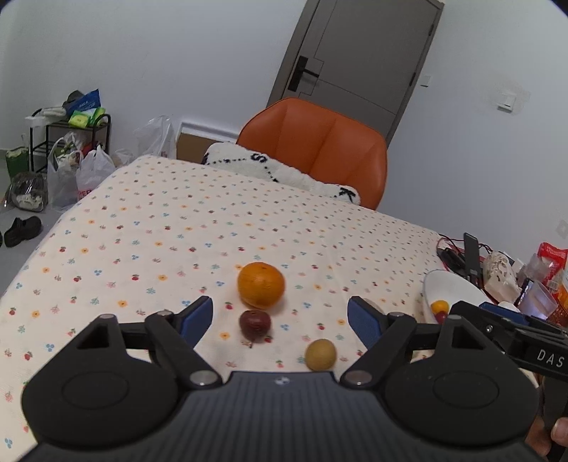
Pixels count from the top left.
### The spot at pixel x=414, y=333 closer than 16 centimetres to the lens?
Yes.

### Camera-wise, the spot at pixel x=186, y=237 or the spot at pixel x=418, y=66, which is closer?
The spot at pixel x=186, y=237.

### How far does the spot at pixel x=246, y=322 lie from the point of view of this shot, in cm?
19.8 centimetres.

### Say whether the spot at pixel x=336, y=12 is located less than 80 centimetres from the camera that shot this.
No.

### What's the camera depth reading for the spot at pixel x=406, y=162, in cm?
149.4 centimetres.

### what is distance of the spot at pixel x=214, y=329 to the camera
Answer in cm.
20.1 centimetres.

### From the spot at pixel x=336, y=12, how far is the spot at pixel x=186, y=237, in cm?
169.5 centimetres.

